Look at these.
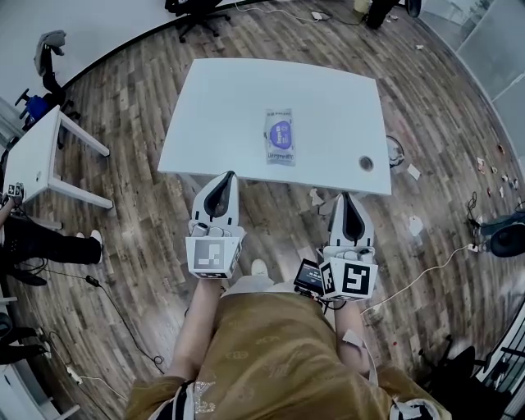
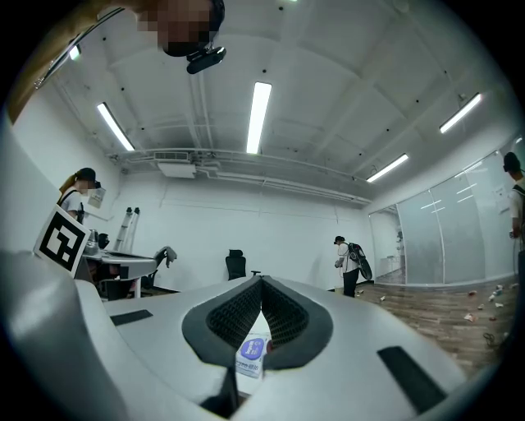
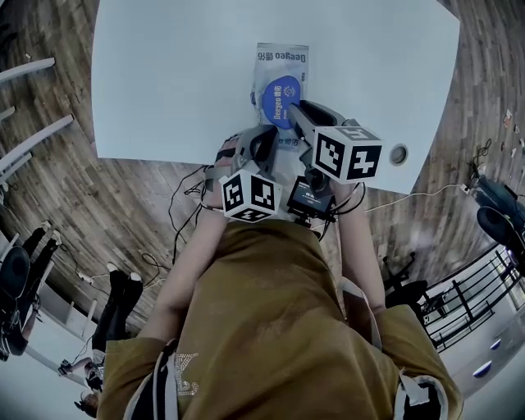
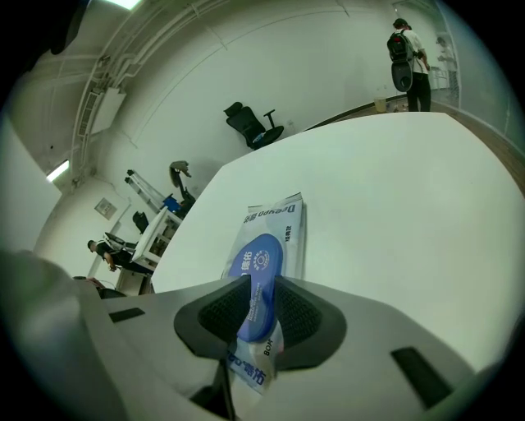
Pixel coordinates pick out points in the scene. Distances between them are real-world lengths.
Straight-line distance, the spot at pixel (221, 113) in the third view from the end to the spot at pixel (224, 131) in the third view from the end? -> 1.5 feet
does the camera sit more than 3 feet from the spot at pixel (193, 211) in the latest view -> Nope
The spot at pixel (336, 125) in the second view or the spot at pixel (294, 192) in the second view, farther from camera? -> The spot at pixel (294, 192) in the second view
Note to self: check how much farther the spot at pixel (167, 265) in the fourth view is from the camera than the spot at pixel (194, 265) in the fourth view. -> 0.2 feet
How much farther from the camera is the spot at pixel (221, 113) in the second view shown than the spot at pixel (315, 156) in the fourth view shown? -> 5.5 feet
